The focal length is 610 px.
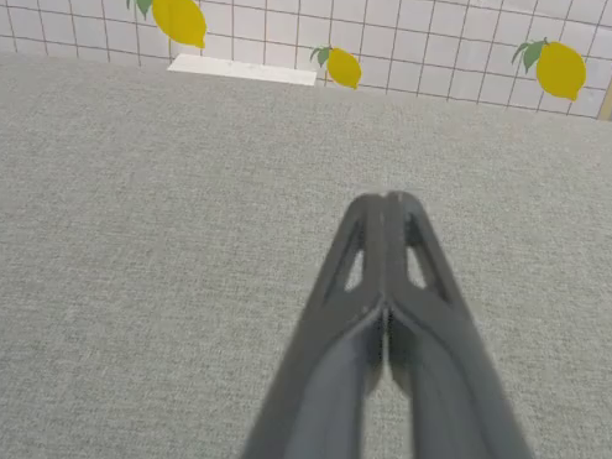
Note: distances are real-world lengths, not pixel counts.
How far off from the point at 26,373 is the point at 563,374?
19.5cm

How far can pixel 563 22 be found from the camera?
2.748ft

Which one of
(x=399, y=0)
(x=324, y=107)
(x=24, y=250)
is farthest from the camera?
(x=399, y=0)

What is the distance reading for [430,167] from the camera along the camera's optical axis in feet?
1.11

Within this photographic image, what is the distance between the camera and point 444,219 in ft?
0.98

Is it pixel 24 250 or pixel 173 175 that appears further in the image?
pixel 173 175

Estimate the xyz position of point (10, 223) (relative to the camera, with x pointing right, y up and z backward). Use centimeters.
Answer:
(-13.0, 0.4, -27.9)

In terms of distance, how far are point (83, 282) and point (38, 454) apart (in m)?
0.07

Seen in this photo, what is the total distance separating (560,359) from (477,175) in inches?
5.14

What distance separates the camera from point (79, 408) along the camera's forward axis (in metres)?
0.21

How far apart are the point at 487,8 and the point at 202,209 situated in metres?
0.70

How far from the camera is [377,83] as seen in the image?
92.7 cm

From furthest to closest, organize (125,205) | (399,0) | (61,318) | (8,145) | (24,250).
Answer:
(399,0)
(8,145)
(125,205)
(24,250)
(61,318)

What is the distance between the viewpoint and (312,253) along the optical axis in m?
0.28

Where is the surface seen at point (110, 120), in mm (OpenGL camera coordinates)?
(-113, 64, -357)

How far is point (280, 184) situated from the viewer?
0.31 metres

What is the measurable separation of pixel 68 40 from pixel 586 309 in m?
0.92

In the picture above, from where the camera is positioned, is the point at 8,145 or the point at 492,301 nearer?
the point at 492,301

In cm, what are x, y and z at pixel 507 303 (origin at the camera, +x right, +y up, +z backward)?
(8.7, -3.2, -25.7)

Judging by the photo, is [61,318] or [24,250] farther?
[24,250]

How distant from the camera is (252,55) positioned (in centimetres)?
93.4

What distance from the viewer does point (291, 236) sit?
281 millimetres

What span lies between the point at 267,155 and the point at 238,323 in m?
0.12
